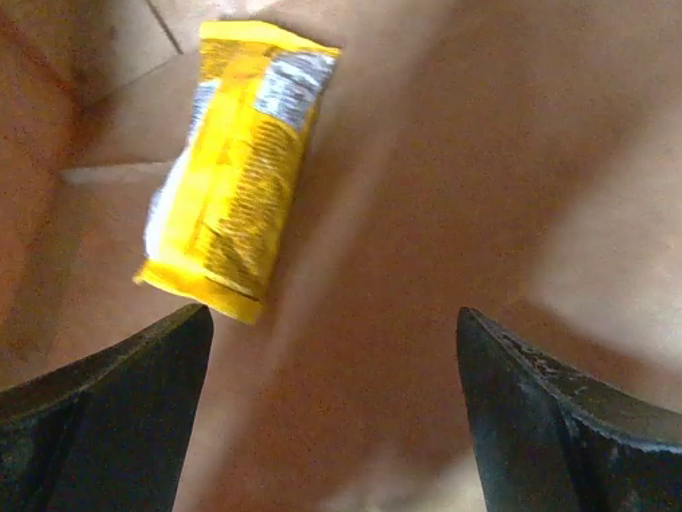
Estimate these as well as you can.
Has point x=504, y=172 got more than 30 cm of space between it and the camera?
No.

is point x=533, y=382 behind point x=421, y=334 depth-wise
No.

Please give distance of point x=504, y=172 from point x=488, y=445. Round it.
10 cm.

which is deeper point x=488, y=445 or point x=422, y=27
Point x=422, y=27.

